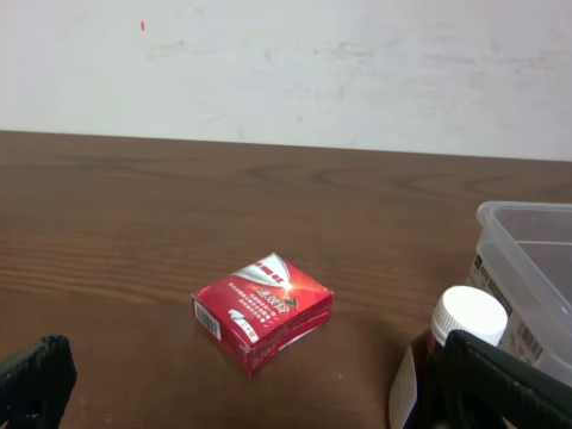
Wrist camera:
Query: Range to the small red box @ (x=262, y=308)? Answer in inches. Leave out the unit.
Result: 11.0
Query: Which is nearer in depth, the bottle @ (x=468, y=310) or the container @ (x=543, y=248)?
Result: bottle
